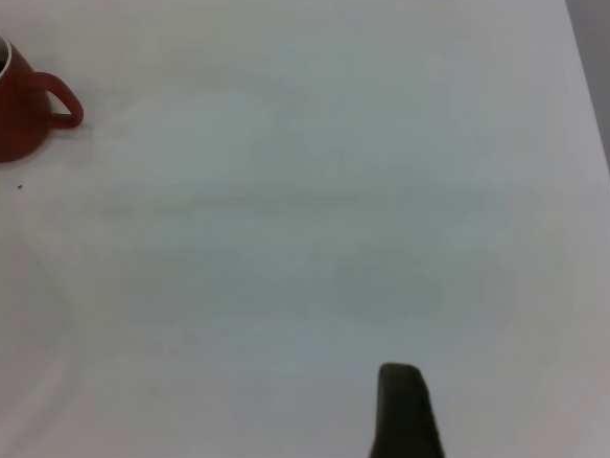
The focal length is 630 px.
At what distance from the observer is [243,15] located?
676mm

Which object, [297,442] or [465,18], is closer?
[297,442]

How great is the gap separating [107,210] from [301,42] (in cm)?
26.5

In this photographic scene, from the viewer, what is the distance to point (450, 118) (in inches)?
23.94

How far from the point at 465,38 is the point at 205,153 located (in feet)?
0.966

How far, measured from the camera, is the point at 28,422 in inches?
18.21

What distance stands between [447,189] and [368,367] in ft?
0.592

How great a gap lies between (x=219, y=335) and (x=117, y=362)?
0.263 ft

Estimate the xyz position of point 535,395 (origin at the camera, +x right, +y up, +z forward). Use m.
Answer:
(0.170, -0.123, 0.477)

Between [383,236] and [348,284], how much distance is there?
56 millimetres

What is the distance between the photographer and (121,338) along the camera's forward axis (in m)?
0.496

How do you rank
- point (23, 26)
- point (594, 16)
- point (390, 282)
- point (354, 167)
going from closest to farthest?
point (390, 282) → point (354, 167) → point (23, 26) → point (594, 16)

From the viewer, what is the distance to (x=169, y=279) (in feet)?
1.712

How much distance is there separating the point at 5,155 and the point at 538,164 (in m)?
0.478

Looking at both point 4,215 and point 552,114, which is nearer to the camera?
point 4,215

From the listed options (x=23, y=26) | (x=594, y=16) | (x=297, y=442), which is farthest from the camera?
(x=594, y=16)

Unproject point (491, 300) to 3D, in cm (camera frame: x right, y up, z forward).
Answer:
(14.9, -5.7, 51.5)

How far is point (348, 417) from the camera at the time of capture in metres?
0.467

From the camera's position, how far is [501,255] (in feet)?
1.757

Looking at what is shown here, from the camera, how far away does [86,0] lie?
2.253ft

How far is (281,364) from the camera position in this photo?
486 millimetres

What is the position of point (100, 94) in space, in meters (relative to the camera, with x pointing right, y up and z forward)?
(-0.199, 0.131, 0.621)

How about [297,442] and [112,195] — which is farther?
[112,195]
